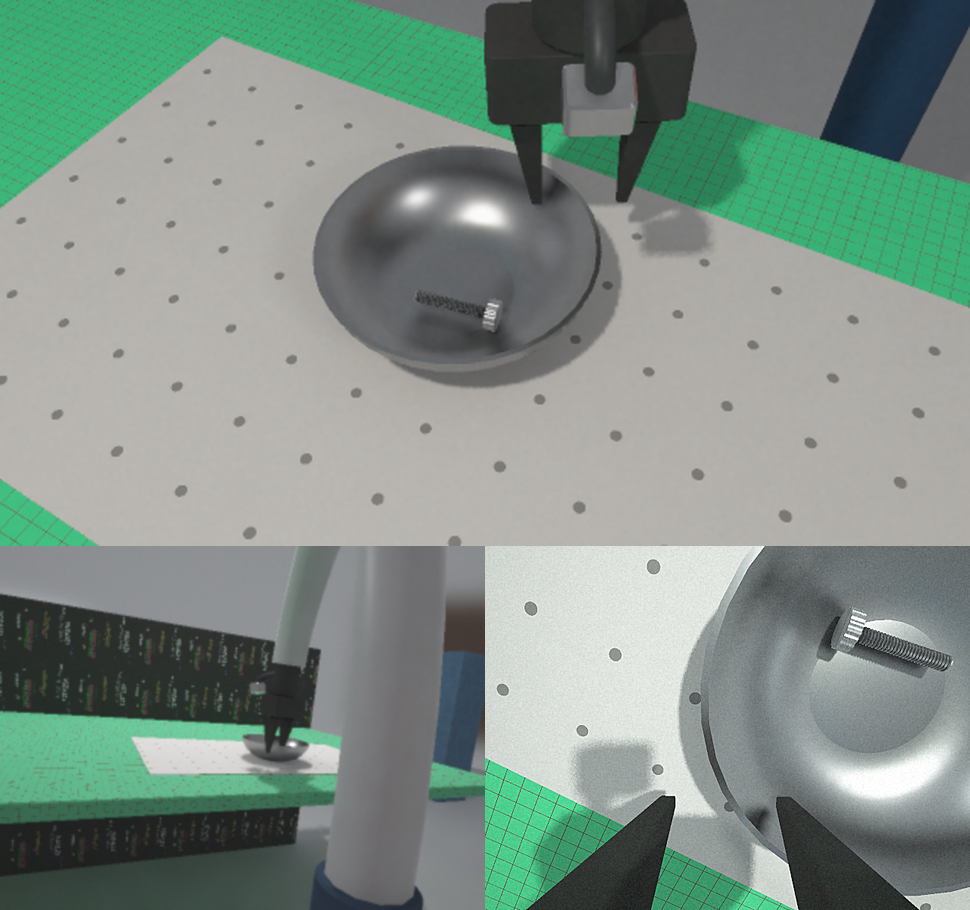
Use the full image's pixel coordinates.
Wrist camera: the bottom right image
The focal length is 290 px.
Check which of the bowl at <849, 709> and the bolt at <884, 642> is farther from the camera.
The bowl, it's more distant.
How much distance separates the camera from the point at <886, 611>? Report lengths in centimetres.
The camera is 14.1 centimetres from the point at <886, 611>.
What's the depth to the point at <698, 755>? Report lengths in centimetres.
It's about 16.8 centimetres away.
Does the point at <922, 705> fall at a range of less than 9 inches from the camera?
yes
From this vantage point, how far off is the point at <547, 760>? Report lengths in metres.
0.172 metres.
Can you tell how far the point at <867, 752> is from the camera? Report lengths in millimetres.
The camera is 160 millimetres from the point at <867, 752>.
